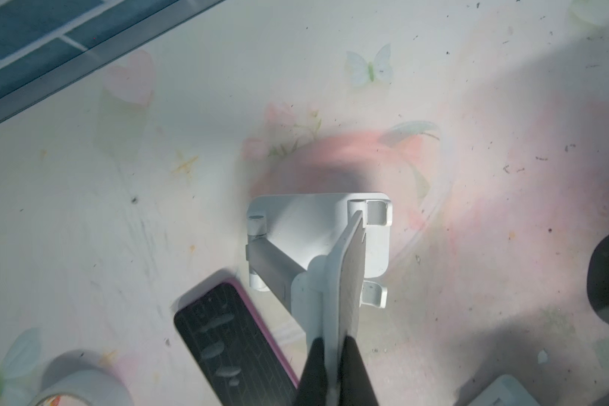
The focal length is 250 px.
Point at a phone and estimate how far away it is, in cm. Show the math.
Pixel: (245, 367)
Edges: (204, 374), (271, 334)
Size in the image = √((271 - 204)² + (374 - 334)²) = 78 px
Real size ≈ 7.4 cm
Distance = focal length × real size / size in the image = 250 × 7.4 / 78 = 23.7 cm
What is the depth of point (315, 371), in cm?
7.4
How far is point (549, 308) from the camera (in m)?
0.225
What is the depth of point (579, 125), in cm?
22.1
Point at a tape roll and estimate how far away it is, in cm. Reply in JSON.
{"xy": [96, 388], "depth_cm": 23.6}
